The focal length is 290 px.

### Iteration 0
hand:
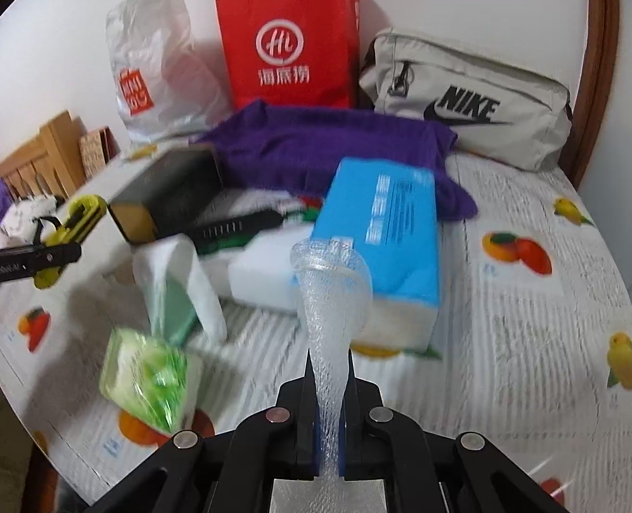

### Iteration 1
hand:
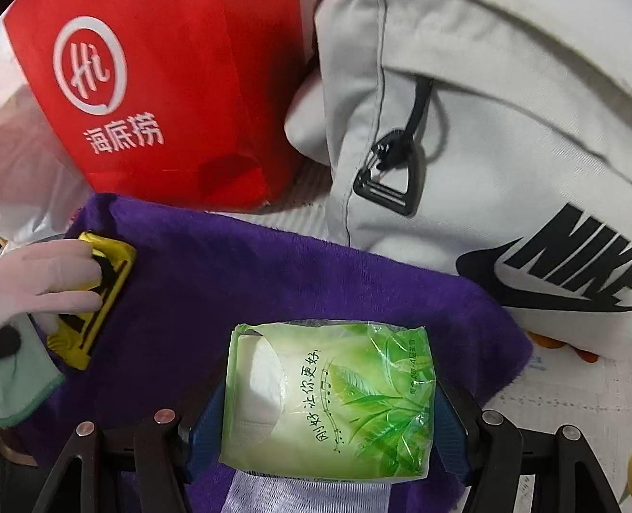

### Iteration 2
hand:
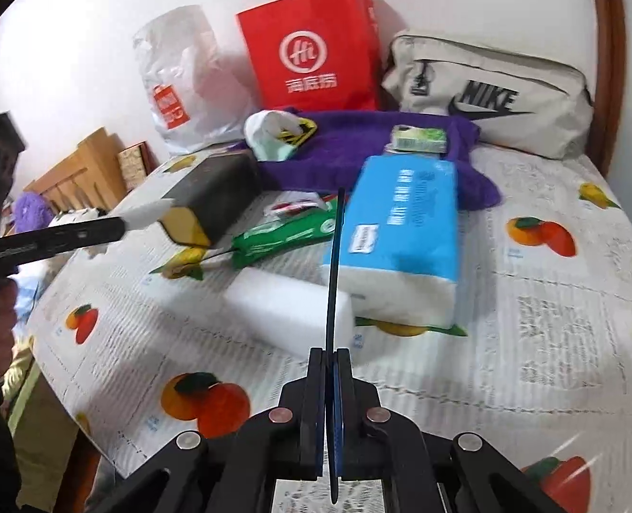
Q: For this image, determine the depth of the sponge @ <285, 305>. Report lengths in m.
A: 0.173 meters
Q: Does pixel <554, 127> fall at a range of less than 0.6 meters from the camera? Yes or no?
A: yes
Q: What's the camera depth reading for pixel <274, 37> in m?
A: 0.428 meters
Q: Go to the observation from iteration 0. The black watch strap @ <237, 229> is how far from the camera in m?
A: 0.238 meters
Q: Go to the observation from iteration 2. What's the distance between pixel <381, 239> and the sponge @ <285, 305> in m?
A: 0.074 meters
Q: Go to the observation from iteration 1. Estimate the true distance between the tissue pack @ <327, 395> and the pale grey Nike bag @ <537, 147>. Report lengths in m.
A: 0.125 meters
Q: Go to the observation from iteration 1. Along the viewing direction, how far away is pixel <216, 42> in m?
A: 0.118 meters
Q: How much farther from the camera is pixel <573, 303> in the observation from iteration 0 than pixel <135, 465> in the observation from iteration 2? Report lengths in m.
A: 0.046 meters
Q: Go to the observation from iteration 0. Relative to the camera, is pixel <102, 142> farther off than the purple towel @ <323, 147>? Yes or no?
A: yes
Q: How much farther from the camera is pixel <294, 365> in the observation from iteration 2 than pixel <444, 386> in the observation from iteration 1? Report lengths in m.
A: 0.113 meters
